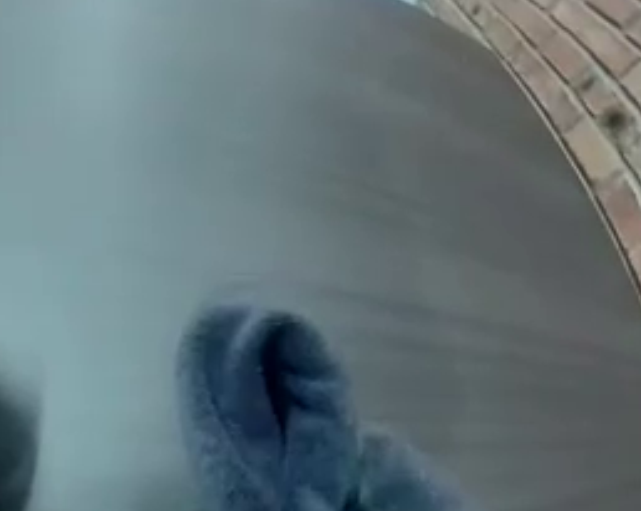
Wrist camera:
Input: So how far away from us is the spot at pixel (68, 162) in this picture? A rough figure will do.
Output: 163 mm
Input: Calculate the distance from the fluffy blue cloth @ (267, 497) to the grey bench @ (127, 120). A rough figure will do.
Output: 202 mm
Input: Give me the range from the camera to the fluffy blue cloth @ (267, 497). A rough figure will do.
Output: 78 mm
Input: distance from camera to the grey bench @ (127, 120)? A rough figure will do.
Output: 194 mm
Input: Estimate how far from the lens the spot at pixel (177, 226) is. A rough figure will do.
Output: 167 mm
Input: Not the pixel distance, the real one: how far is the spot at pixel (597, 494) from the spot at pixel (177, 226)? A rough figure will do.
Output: 296 mm
